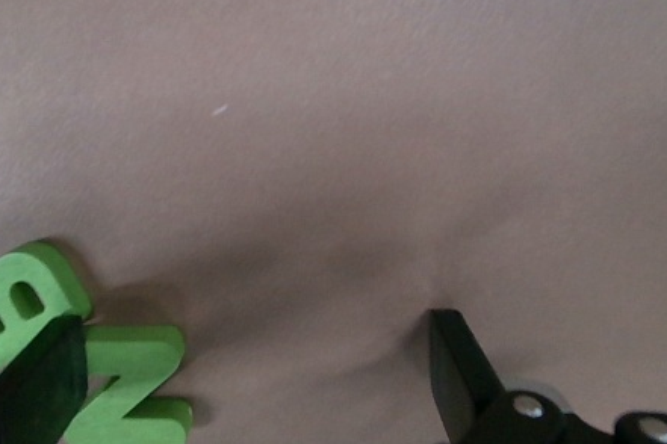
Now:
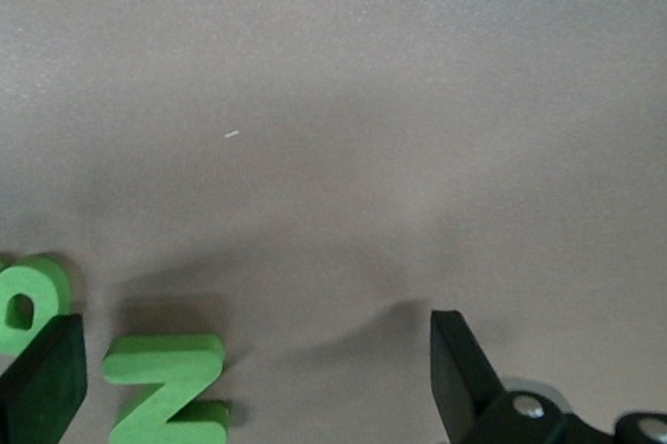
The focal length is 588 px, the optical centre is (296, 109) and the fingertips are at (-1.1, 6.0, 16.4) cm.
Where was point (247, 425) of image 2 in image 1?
[211, 425]
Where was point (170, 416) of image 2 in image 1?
[126, 411]
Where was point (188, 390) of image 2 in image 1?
[145, 384]
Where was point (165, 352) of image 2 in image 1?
[120, 342]
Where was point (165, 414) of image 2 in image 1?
[121, 409]
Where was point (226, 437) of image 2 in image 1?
[185, 436]
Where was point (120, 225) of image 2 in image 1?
[117, 219]
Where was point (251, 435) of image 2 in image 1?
[216, 437]
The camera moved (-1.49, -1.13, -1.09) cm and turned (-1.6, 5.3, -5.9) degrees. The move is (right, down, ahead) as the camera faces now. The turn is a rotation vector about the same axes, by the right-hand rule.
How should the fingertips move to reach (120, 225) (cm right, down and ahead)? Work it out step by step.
Same point in image 1: (117, 219)
Lens distortion: small
Without the rotation = (117, 219) rotated by (1.6, -5.3, 5.9) degrees = (47, 183)
Shift in x = 47 − 120 = -73 px
Pixels from centre = 47 − 296 = -249 px
Depth = (focal length × move right − pixels from centre × move ahead) / shift = (588 × (-1.49) − (-249) × (-1.09)) / (-73) = (-876.12 − 271.41) / (-73) = -1147.53 / (-73) = 15.7 cm
Right of the camera = (x − centre x) × depth / focal length = (120 − 296) × 15.7 / 588 = -4.7 cm
Down from the camera = (y − centre y) × depth / focal length = (225 − 109) × 15.7 / 588 = 3.1 cm
From the fingertips = (right, down, depth) − fingertips = (-4.7, 3.1, 15.7) − (-1.1, 6.0, 16.4) = (-3.6, -2.9, -0.7) cm
Between the fingers? no
